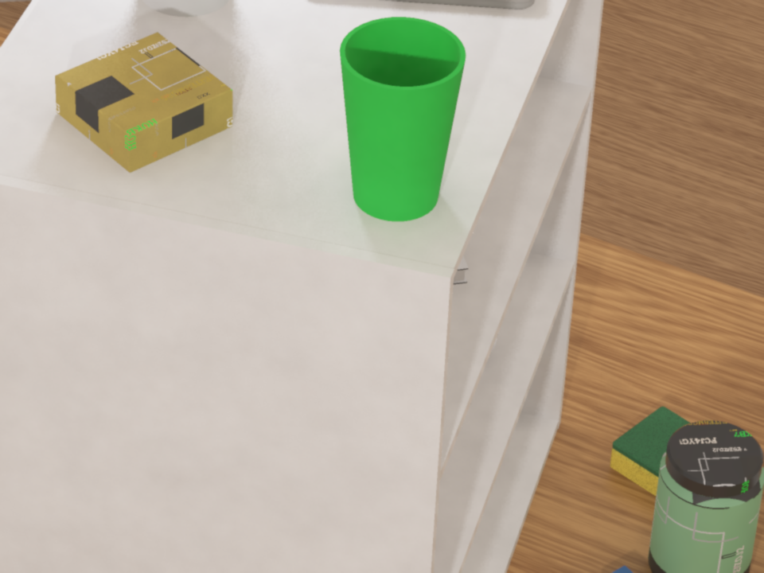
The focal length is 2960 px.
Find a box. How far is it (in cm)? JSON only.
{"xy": [143, 101], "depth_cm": 175.2}
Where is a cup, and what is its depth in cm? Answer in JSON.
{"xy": [399, 112], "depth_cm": 165.8}
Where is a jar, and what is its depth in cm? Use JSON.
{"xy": [707, 500], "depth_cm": 211.0}
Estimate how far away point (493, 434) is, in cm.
205.6
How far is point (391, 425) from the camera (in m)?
1.764
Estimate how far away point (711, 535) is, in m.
2.127
